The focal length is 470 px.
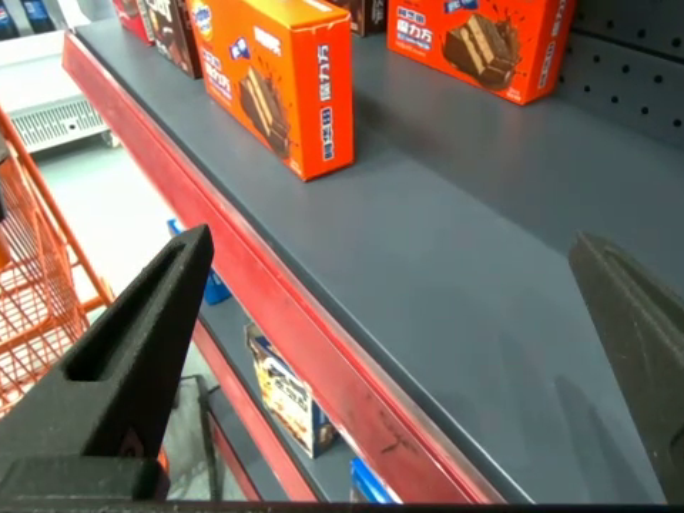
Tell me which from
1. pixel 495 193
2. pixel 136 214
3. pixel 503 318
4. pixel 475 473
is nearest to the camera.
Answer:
pixel 475 473

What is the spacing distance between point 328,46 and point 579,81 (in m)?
0.255

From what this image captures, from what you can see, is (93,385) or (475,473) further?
(475,473)

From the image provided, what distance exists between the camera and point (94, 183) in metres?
1.702

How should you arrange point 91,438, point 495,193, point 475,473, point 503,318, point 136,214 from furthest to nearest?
point 136,214 → point 495,193 → point 503,318 → point 475,473 → point 91,438

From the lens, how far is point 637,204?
0.307m

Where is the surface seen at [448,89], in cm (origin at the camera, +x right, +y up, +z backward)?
(10.2, 15.8, -43.6)

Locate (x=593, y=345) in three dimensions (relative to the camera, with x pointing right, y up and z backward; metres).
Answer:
(0.129, -0.046, -0.231)

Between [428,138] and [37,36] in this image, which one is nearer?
[428,138]

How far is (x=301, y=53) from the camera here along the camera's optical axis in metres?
0.282

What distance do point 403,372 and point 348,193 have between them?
144 millimetres

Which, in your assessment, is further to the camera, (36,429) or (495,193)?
(495,193)

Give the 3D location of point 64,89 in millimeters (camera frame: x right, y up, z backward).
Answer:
(-982, 596, -1693)

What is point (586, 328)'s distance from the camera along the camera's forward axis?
238mm

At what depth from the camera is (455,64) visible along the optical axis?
1.499 ft

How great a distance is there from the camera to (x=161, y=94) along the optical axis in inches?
17.42

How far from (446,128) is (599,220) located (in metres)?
0.144

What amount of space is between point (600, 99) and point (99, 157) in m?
1.832

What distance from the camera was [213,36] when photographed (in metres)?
0.372

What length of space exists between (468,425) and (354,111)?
290 mm

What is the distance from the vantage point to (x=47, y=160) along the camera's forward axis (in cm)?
182.8

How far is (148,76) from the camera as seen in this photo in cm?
47.1

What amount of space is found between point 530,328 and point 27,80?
192.9 cm
